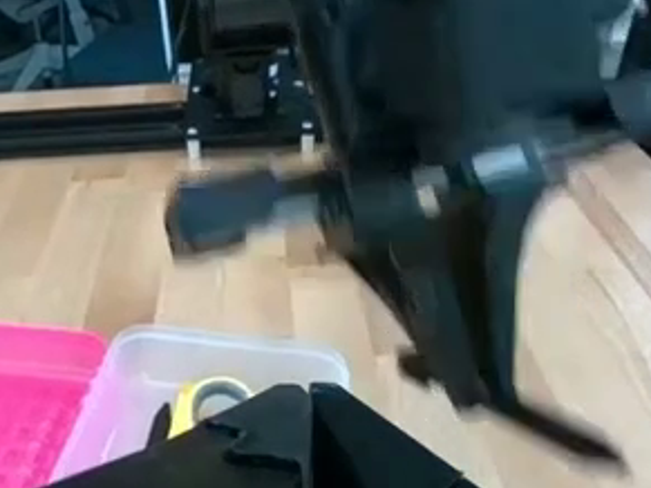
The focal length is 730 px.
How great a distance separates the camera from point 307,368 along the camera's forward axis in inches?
15.90

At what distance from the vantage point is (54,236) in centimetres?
56.4

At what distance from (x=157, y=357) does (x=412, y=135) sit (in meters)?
0.234

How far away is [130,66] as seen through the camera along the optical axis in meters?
1.764

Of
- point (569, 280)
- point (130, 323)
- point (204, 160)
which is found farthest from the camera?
point (204, 160)

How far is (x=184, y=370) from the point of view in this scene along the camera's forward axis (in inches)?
16.16

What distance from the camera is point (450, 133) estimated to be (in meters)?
0.218

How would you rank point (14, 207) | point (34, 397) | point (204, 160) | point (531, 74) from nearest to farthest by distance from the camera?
point (531, 74) < point (34, 397) < point (14, 207) < point (204, 160)

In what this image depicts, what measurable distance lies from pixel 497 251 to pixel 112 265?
1.181ft

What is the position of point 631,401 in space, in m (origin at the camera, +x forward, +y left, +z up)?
(0.431, -0.170, -0.090)

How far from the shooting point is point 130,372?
0.403m

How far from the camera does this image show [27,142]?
0.680m

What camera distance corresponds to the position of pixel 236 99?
0.682 metres

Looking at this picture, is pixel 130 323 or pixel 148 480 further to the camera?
pixel 130 323

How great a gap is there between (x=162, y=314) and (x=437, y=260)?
0.923 feet

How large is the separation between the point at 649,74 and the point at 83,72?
167.6 centimetres

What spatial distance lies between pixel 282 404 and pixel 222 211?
0.137 meters

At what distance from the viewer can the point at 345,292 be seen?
1.673 feet

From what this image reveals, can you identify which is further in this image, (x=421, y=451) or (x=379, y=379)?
(x=379, y=379)

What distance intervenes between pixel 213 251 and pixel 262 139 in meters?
0.469

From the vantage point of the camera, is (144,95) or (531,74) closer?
(531,74)

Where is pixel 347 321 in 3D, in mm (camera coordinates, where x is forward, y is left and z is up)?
(483, -13, -51)

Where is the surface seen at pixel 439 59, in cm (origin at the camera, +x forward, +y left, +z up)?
(20.9, -3.0, 5.0)
